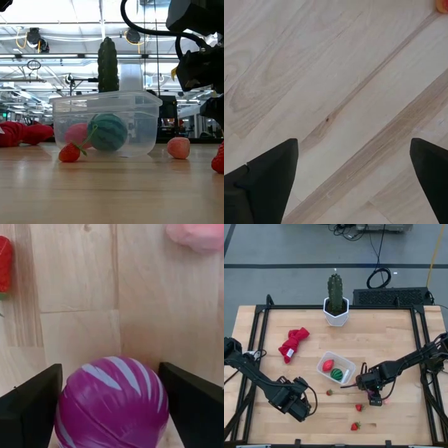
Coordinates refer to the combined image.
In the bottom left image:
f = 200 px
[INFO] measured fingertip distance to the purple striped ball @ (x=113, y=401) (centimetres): 3.4
